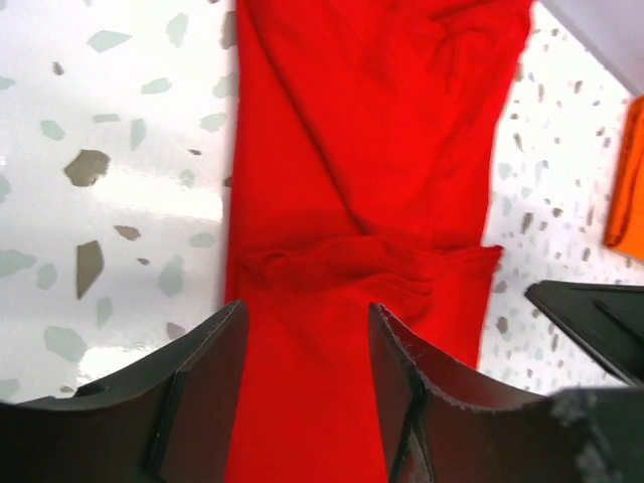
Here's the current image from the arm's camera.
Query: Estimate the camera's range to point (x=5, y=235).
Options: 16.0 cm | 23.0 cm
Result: 16.0 cm
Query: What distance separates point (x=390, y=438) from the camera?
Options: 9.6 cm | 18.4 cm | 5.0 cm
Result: 9.6 cm
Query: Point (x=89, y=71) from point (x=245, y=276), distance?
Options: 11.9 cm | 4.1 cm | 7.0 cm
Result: 11.9 cm
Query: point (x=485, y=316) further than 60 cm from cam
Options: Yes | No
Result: No
